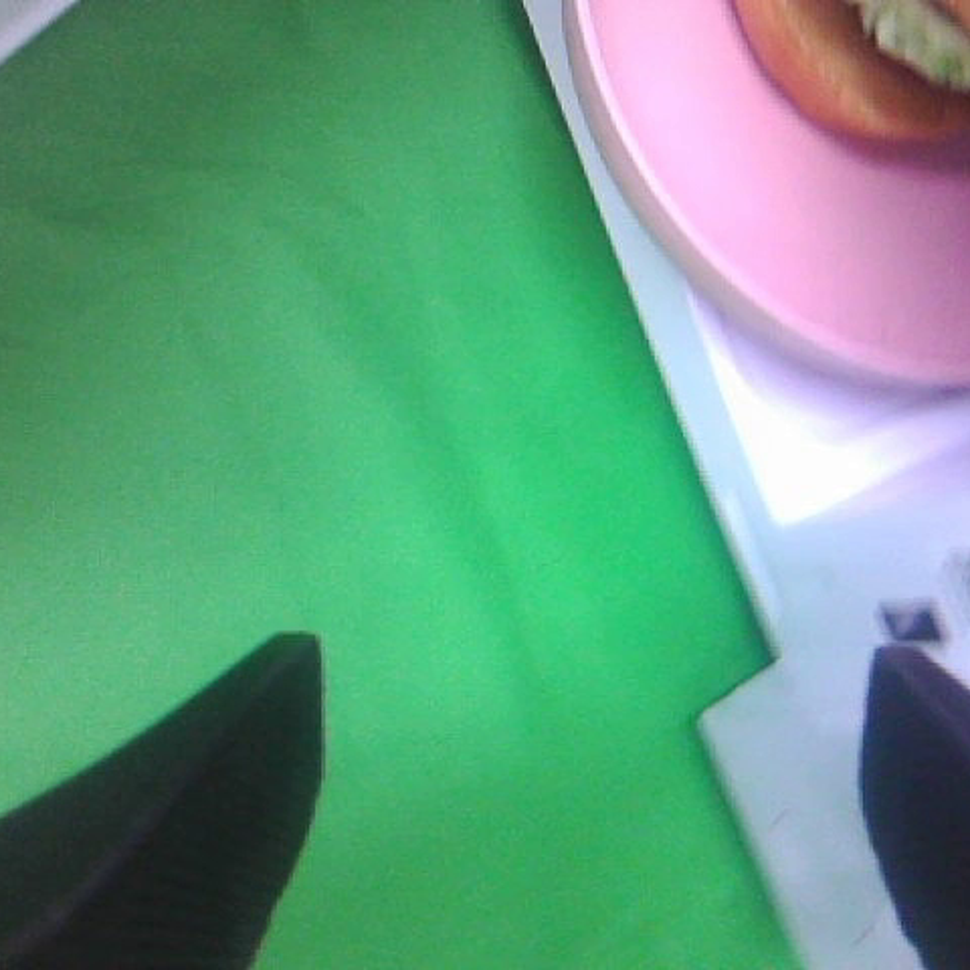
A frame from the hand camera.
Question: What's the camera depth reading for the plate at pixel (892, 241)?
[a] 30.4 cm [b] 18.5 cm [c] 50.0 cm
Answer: [a]

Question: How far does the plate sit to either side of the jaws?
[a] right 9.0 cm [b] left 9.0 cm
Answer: [a]

